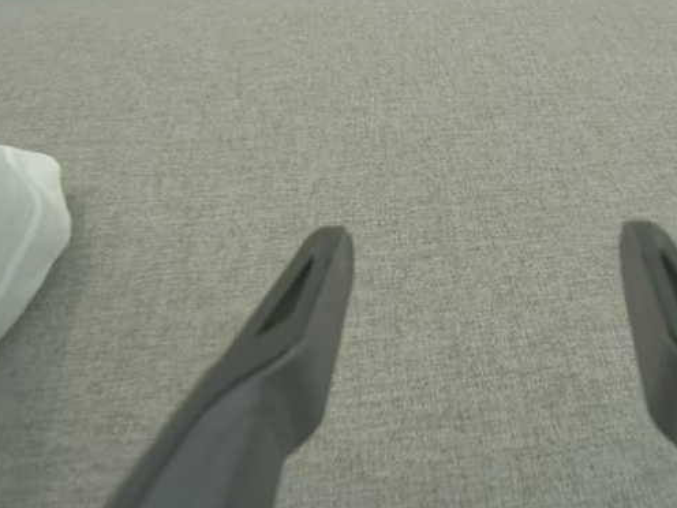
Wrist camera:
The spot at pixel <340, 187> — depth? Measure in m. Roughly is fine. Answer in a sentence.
The spot at pixel <340, 187> is at a depth of 0.24 meters.
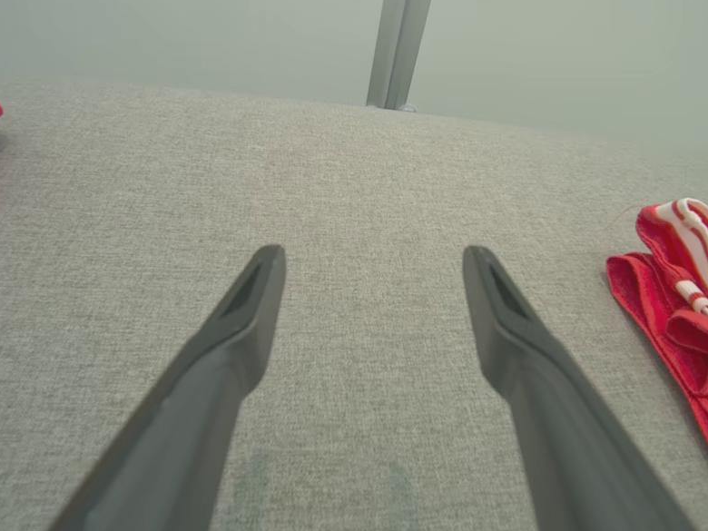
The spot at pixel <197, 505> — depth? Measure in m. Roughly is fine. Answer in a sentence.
The spot at pixel <197, 505> is at a depth of 0.07 meters.
